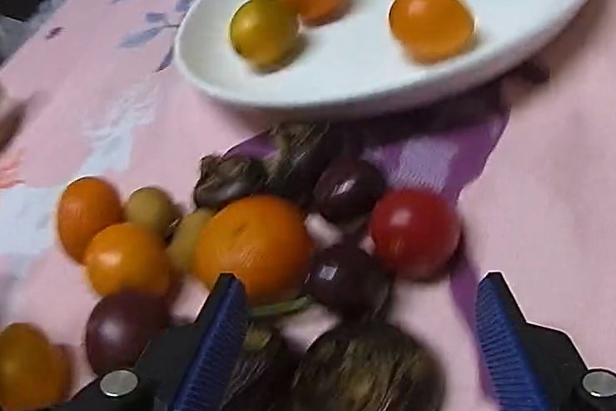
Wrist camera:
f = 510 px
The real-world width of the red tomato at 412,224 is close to 29 mm.
